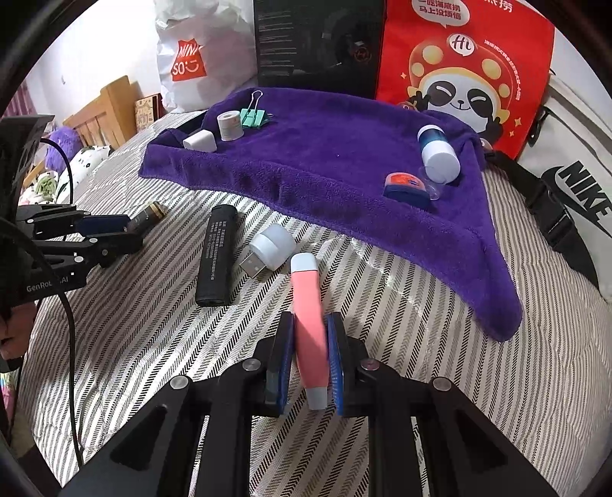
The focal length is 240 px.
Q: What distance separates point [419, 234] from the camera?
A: Roughly 12.9 centimeters.
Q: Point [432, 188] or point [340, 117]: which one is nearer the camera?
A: Point [432, 188] sits closer.
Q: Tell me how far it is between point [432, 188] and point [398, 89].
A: 17.1 centimeters
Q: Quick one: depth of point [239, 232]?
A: Estimated at 16.5 centimeters.
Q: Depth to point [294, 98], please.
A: Point [294, 98] sits about 28.1 centimeters away.
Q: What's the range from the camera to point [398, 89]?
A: Estimated at 24.0 centimeters.
